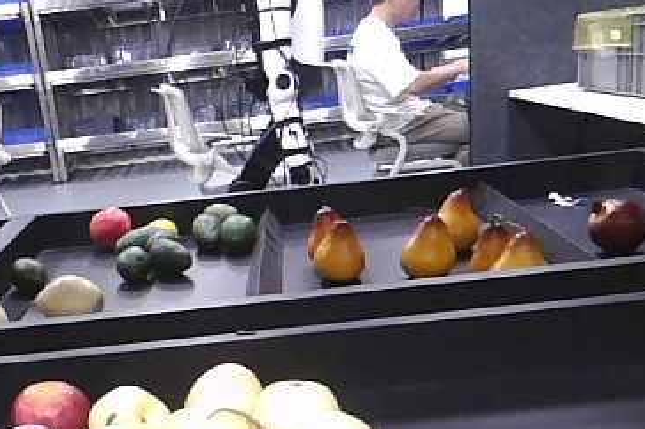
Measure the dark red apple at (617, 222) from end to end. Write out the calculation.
Actual size ≈ 8.2 cm
Opposite edges: (597, 202), (639, 245)
Size in pixels = √((639 - 597)² + (245 - 202)²) = 60 px
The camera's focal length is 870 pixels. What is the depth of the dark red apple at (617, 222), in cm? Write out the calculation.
Distance from the camera = focal length × actual size / size in pixels = 870 × 8.2 / 60 = 118.9 cm
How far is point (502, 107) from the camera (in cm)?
306.8
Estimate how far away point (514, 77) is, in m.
3.031
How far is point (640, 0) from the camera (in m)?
2.905
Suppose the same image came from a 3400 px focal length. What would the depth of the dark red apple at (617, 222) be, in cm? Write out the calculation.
Distance from the camera = focal length × actual size / size in pixels = 3400 × 8.2 / 60 = 464.7 cm
